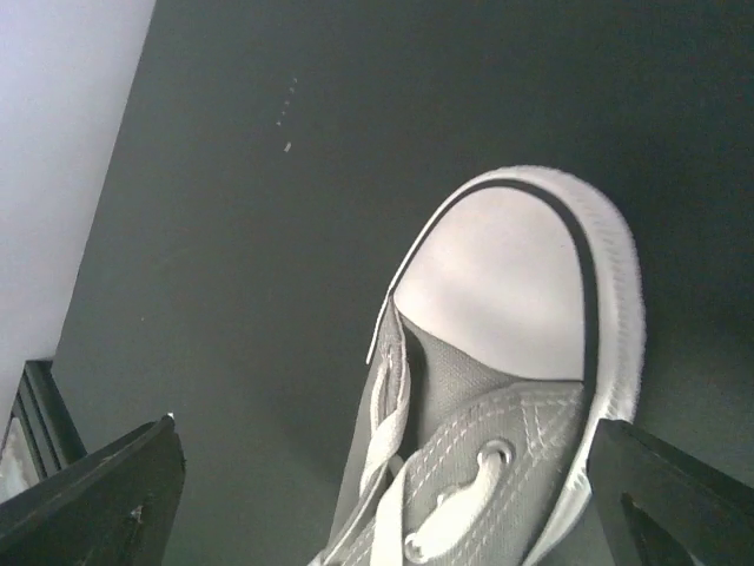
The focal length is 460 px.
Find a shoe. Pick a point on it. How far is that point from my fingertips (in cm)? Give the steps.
Where the fingertips would meet: at (385, 445), depth ≈ 9.6 cm
Shoe: at (509, 339), depth ≈ 12.3 cm
Ahead = object depth - fingertip depth = 12.3 - 9.6 = 2.7 cm
Right of the fingertips ≈ 3.4 cm
Down from the fingertips ≈ -1.9 cm
Distance = sqrt(ahead^2 + right^2 + down^2) = sqrt(2.7^2 + 3.4^2 + (-1.9)^2) = 4.7 cm
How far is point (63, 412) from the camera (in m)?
0.47
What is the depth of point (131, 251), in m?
0.39
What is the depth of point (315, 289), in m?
0.24
